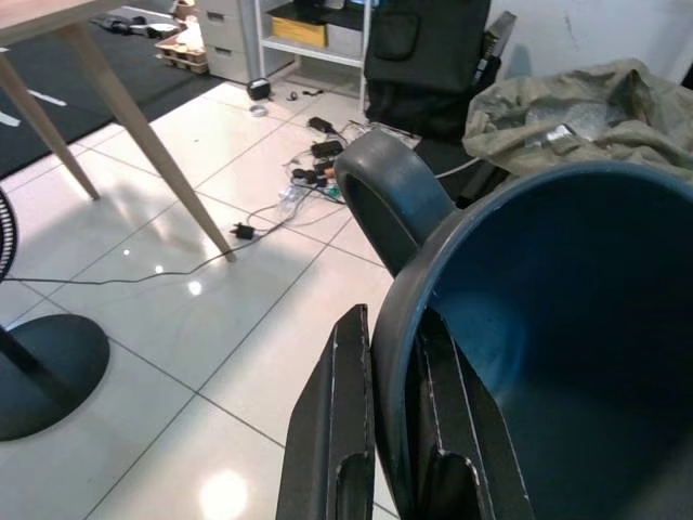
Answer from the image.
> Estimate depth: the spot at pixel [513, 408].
12.9 centimeters.
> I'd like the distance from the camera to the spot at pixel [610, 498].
10.5 centimeters.
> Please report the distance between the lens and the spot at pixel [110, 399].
95.2 centimeters.
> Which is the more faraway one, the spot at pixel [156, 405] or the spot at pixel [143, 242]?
The spot at pixel [143, 242].
